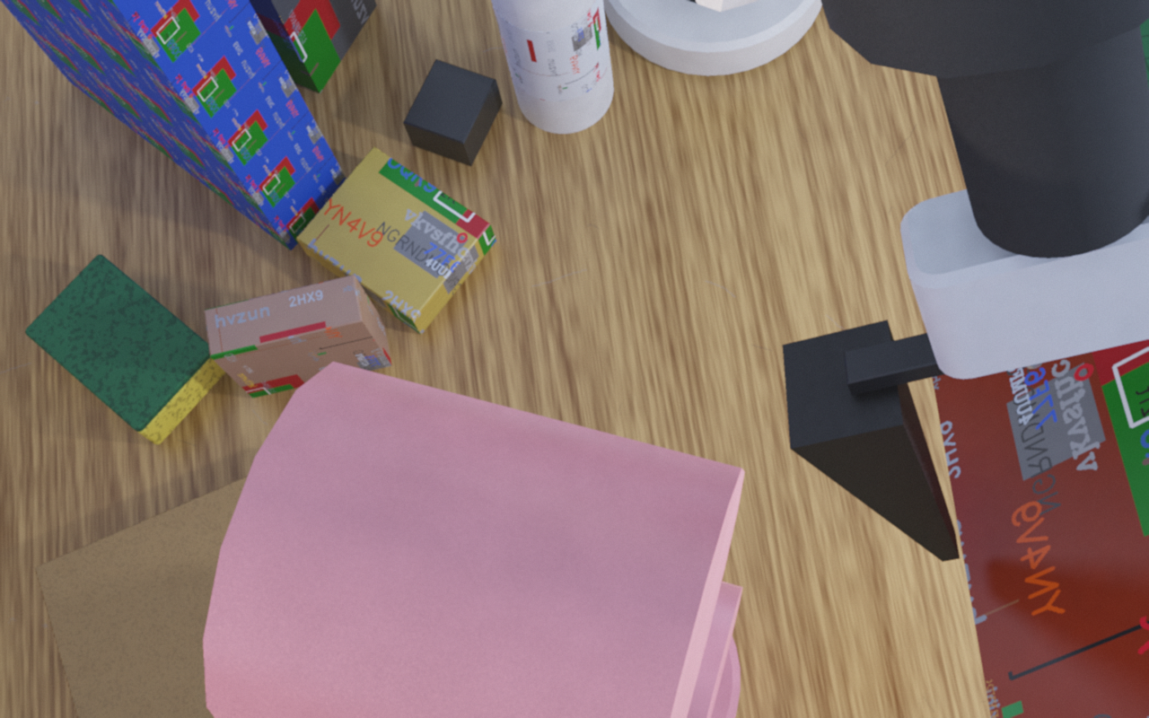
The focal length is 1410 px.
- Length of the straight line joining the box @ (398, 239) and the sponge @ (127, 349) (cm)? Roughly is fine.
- Measured in 3D, the distance from the box @ (398, 239) to the sponge @ (127, 349) is 17 centimeters.
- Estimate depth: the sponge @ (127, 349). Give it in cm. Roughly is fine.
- The range from the camera to the sponge @ (127, 349) is 80 centimeters.
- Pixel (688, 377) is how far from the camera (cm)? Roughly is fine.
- Measured from the camera, pixel (688, 377) is 80 centimeters away.
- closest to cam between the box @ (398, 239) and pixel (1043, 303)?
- Of the box @ (398, 239) and pixel (1043, 303), the lower depth value goes to pixel (1043, 303).
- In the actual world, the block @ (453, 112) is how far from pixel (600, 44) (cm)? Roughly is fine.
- The straight-line distance between the block @ (453, 112) and pixel (600, 44) is 10 centimeters.
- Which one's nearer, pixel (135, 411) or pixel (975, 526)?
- Measured from the camera, the closer of pixel (135, 411) and pixel (975, 526) is pixel (975, 526).
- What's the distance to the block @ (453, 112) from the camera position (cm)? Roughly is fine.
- From where the picture was taken, the block @ (453, 112) is about 84 centimeters away.
